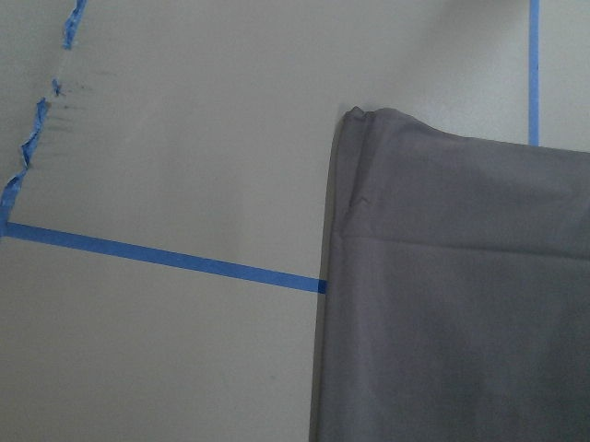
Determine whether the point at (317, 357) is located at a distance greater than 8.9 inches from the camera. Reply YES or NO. YES.
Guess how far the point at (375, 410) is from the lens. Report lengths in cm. ~30.1 centimetres.
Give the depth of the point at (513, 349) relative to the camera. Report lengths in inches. ~13.0 inches.
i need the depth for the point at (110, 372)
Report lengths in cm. ~28.1 centimetres.
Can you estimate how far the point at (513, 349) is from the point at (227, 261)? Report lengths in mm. ~228 millimetres.
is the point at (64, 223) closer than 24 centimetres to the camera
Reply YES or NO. NO.
